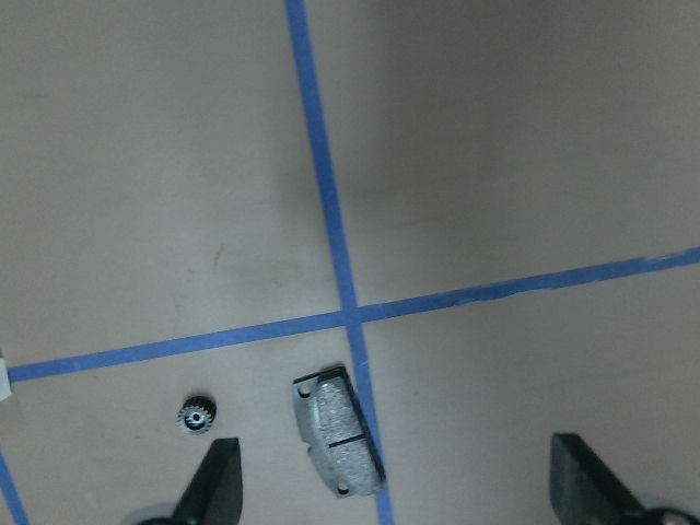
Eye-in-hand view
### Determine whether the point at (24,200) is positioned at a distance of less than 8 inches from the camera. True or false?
False

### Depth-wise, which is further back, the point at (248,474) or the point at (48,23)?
The point at (248,474)

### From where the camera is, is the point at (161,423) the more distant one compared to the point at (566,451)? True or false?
True

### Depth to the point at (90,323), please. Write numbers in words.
Twelve inches

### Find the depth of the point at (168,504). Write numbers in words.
Thirteen inches

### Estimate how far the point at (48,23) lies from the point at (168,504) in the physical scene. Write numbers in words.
Twelve inches

